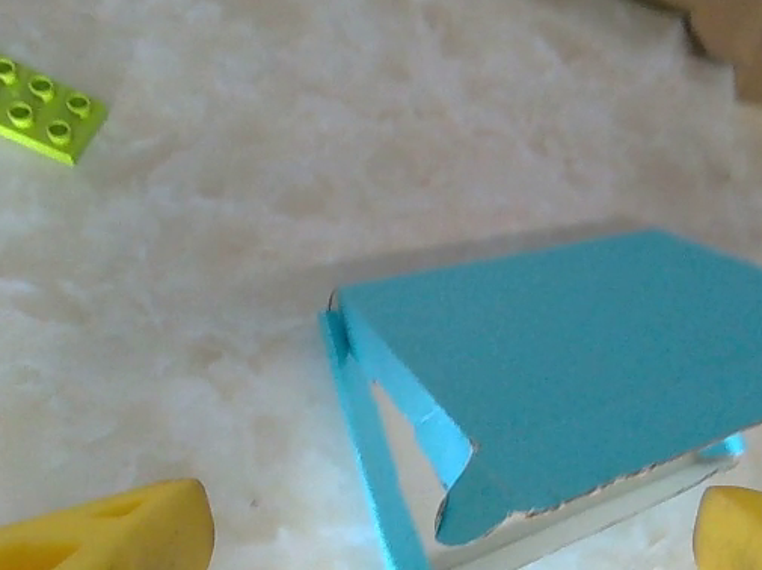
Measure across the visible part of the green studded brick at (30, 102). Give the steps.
Real size ≈ 3.3 cm
Endpoints: (13, 141), (44, 74)
Size in pixels = √((44 − 13)² + (141 − 74)²) = 74 px
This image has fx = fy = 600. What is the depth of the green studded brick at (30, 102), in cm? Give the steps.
Depth = focal length × real size ÷ size in pixels = 600 × 3.3 ÷ 74 = 26.8 cm
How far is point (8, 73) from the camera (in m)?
0.255
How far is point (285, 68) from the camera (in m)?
0.321
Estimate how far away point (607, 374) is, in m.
0.202
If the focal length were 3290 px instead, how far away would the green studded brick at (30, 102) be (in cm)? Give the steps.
Depth = focal length × real size ÷ size in pixels = 3290 × 3.3 ÷ 74 = 146.7 cm
